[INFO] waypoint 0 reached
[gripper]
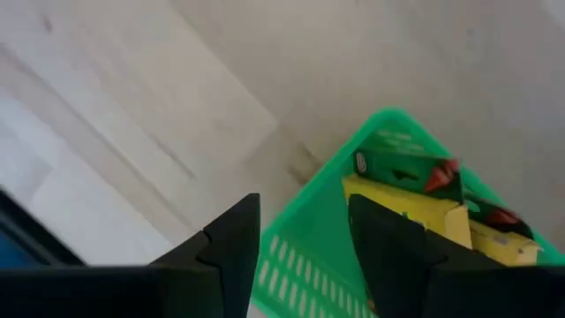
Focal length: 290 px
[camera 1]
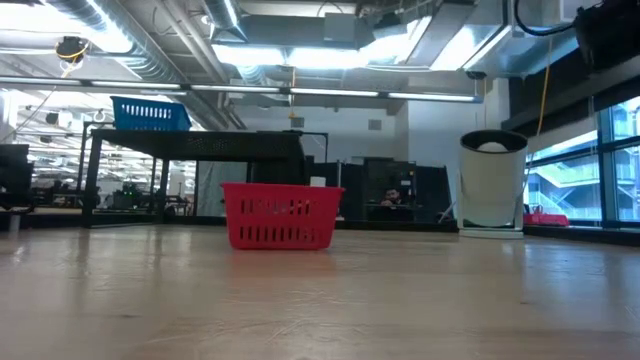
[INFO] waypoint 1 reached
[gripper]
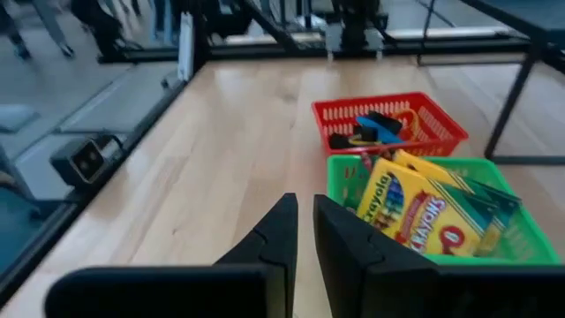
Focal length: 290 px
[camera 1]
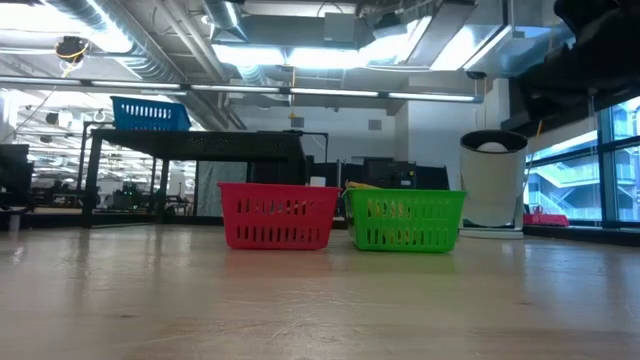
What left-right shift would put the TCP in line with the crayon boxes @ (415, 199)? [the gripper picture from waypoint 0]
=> right by 4.8 cm
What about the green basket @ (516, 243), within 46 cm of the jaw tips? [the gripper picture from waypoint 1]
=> yes
